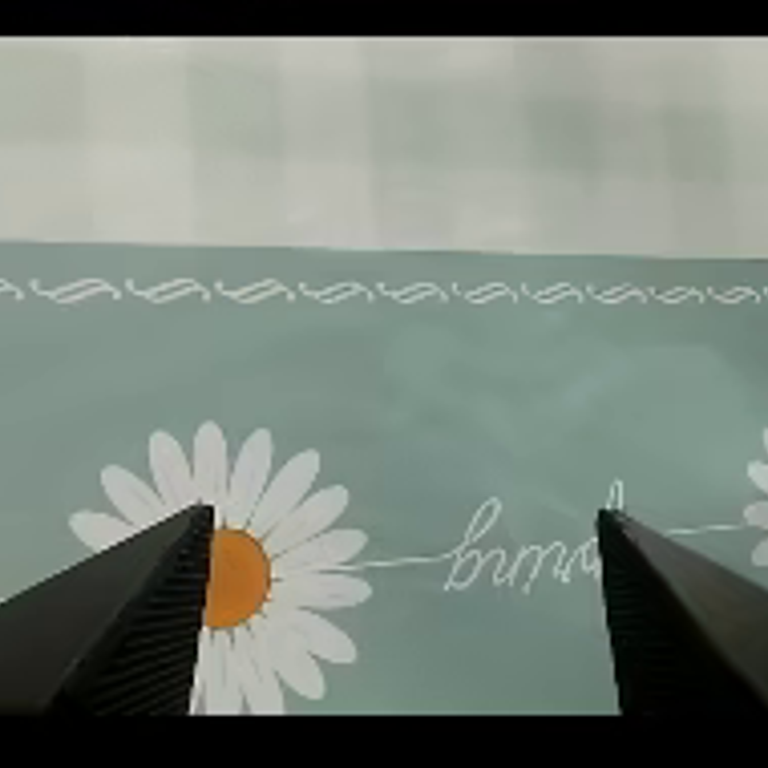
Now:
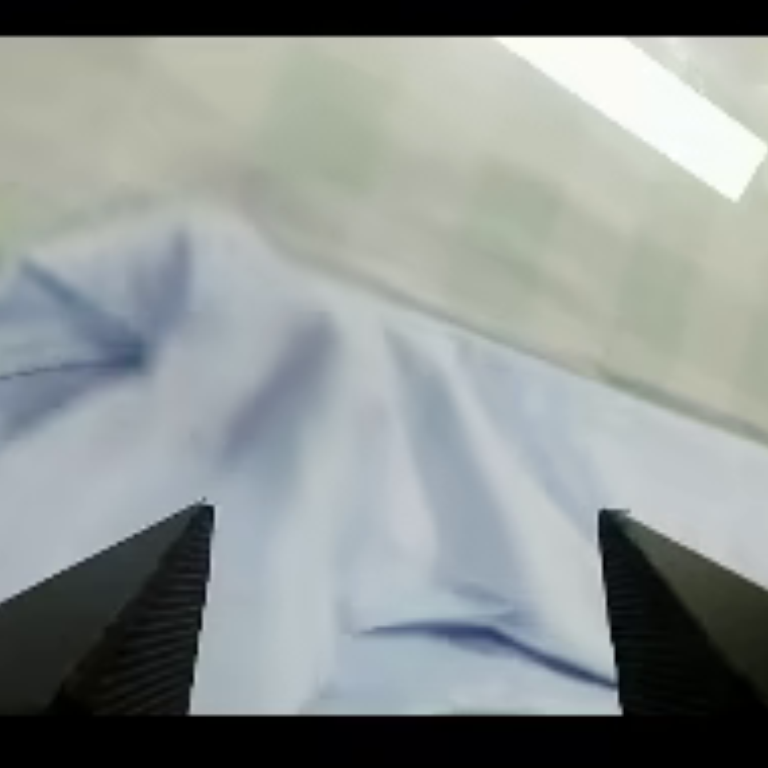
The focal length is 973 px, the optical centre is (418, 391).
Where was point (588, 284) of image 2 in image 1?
out of view
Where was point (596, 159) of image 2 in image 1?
out of view
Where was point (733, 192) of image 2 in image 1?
out of view
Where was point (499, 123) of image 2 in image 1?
out of view
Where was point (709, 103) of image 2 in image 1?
out of view
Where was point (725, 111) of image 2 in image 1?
out of view
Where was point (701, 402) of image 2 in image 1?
out of view
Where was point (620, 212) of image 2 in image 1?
out of view
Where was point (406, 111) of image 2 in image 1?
out of view
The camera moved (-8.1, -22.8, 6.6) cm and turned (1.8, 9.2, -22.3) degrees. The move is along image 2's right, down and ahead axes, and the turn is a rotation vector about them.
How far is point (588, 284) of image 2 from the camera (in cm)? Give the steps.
Same point in image 1: out of view, so can't triangulate
Estimated depth: about 36.8 cm
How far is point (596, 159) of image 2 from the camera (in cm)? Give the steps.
Same point in image 1: out of view, so can't triangulate
Estimated depth: about 36.5 cm
